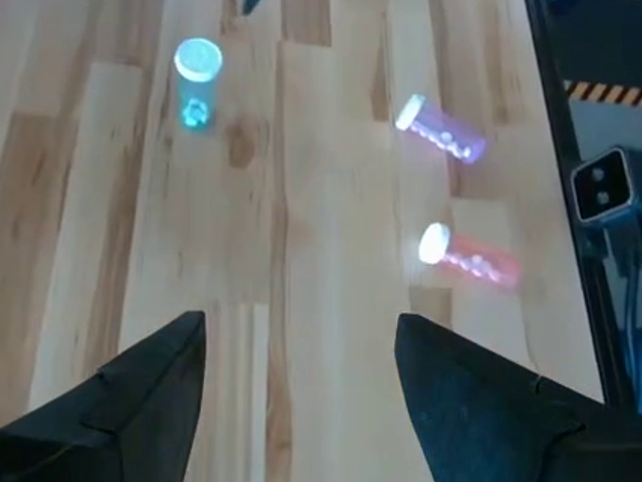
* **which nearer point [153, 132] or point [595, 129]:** Point [153, 132]
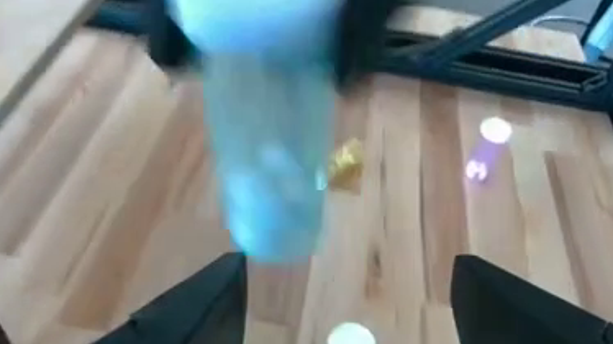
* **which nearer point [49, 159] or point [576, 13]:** Point [49, 159]
